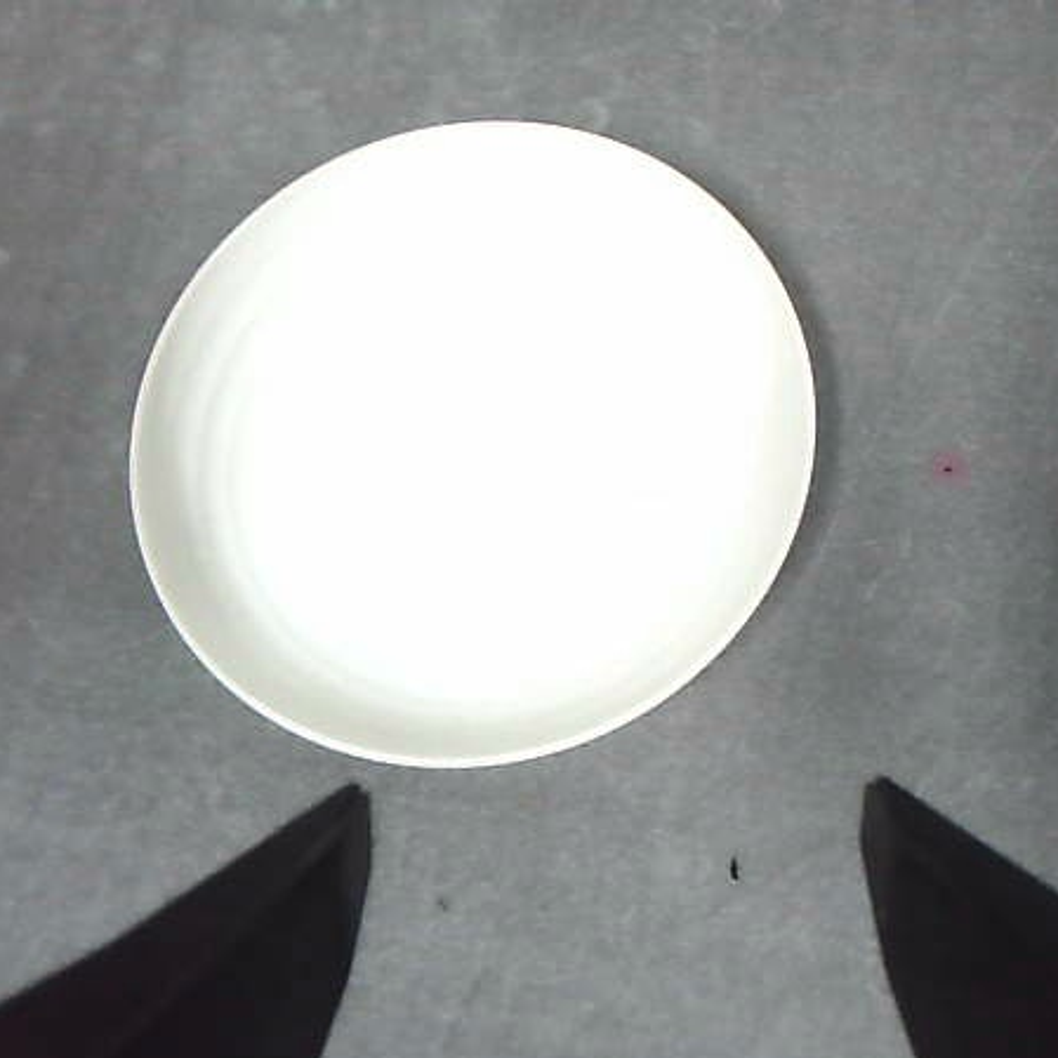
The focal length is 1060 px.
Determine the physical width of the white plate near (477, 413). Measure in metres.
approx. 0.200 m
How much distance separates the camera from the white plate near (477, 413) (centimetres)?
approx. 33.5 cm
